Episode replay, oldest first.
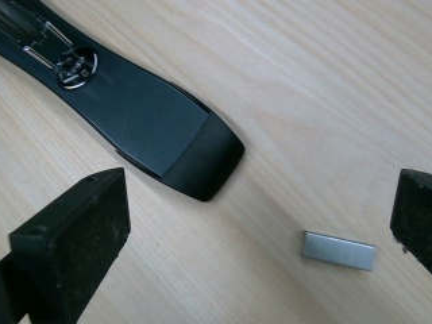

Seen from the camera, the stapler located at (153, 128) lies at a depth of 6.4 in.
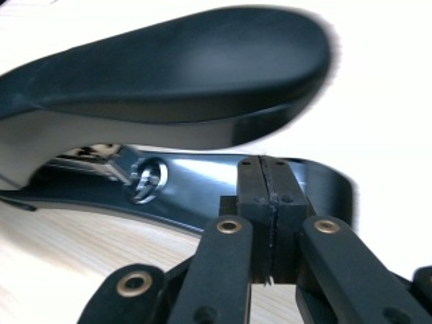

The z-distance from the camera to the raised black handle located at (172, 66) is 3.2 in.
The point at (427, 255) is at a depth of 4.6 in.
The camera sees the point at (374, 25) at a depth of 7.8 in.
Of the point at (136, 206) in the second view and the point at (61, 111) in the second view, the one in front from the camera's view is the point at (61, 111) in the second view.
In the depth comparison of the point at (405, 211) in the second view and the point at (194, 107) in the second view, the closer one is the point at (194, 107) in the second view.
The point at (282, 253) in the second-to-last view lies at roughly 6.1 in from the camera.
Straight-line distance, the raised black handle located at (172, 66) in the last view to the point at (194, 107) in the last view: 0.5 in.
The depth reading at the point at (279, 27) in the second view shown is 2.9 in.
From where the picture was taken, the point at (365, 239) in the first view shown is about 5.9 in away.
